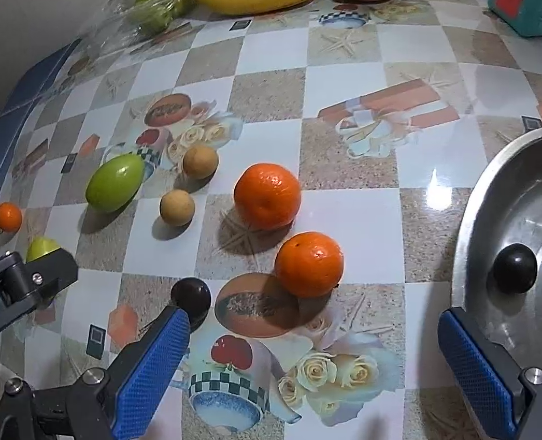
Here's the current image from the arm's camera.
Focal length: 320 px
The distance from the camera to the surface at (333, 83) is 9.4 inches.
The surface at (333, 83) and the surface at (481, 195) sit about 6.0 inches from each other.
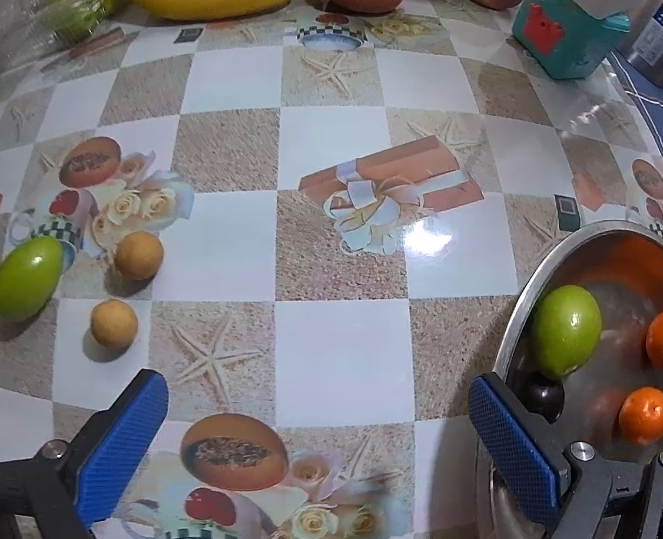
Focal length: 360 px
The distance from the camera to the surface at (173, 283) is 7.0 inches.
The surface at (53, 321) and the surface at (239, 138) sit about 6.3 inches from each other.
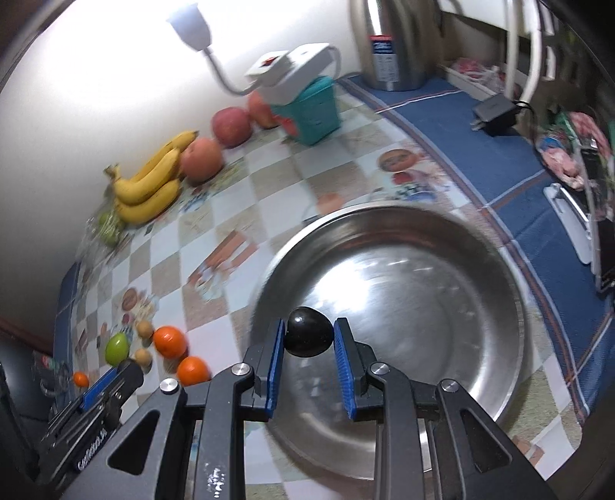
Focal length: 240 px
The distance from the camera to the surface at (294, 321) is 4.6 inches.
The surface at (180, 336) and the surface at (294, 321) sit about 7.0 inches from each other.
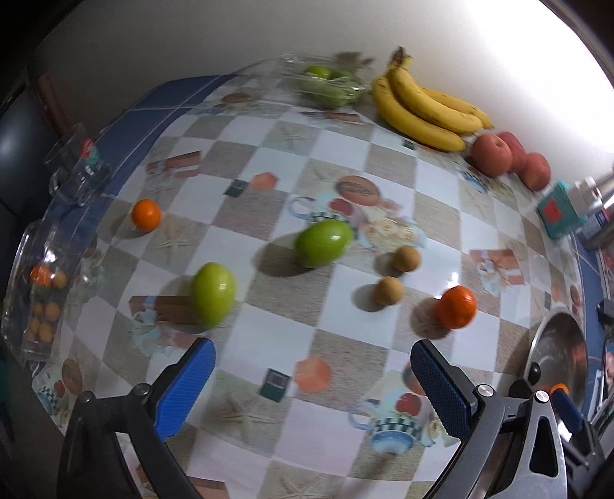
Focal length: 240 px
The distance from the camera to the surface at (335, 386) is 6.9 inches.
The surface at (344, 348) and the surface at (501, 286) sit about 8.2 inches from each other.
